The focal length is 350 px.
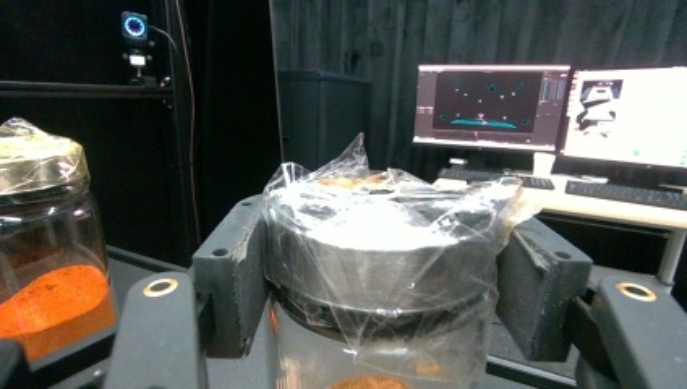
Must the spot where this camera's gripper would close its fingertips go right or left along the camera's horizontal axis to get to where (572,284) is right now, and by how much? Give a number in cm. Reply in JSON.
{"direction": "right", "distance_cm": 3.7}

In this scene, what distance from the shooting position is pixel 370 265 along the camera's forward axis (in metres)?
0.07

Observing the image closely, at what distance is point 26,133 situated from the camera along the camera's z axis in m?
0.14

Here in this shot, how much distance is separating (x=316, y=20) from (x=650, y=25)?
1636 millimetres

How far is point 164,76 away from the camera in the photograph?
1254mm

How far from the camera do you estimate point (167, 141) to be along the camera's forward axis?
134.3 centimetres

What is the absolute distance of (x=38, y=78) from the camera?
0.98m

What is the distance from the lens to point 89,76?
1101 millimetres

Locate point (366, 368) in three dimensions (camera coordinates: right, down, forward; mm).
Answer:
(5, 36, 73)

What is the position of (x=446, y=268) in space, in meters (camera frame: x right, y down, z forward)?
(0.020, 0.015, 0.070)

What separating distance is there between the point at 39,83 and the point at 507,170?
1.77 metres

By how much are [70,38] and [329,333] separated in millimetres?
1358

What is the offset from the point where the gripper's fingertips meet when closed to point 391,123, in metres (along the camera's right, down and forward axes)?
(0.271, -0.420, 1.955)

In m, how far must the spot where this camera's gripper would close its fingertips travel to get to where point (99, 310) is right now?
0.15

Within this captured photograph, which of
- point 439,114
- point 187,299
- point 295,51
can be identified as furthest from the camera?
point 295,51

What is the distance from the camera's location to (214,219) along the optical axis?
143.6cm

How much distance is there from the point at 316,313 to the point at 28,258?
0.14 m

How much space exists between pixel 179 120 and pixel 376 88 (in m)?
1.17

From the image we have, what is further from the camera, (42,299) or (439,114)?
(439,114)

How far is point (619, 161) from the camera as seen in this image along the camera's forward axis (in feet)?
4.70

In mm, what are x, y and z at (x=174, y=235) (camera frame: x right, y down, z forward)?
(-693, 169, 1439)

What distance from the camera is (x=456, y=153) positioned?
1.87 meters

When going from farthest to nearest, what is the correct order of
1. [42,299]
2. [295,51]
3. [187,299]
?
[295,51], [42,299], [187,299]

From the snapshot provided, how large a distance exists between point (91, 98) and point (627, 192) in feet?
6.12

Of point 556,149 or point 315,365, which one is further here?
point 556,149

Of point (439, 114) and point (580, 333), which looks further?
point (439, 114)

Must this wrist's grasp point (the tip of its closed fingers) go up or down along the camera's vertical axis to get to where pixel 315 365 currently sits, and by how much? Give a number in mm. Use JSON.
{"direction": "down", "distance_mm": 31}
